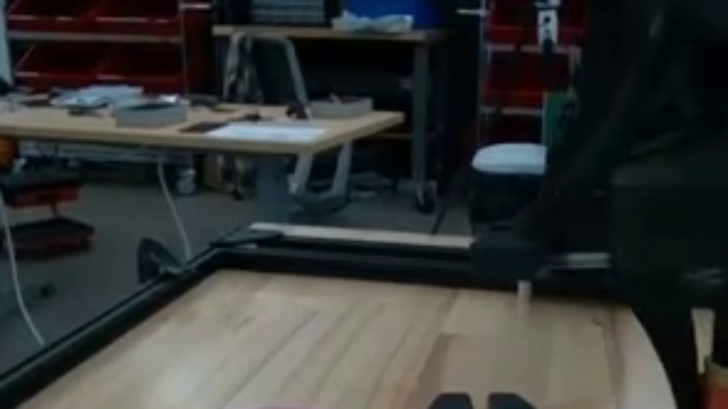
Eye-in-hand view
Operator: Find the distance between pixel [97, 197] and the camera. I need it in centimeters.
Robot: 460.0 cm.
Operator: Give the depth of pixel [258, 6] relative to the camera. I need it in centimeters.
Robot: 407.8 cm.
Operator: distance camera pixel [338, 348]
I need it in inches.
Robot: 24.7 in.
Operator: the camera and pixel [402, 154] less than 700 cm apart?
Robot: Yep.
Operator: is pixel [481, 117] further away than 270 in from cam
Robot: Nope.
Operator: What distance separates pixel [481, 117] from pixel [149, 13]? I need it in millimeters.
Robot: 2040 mm.
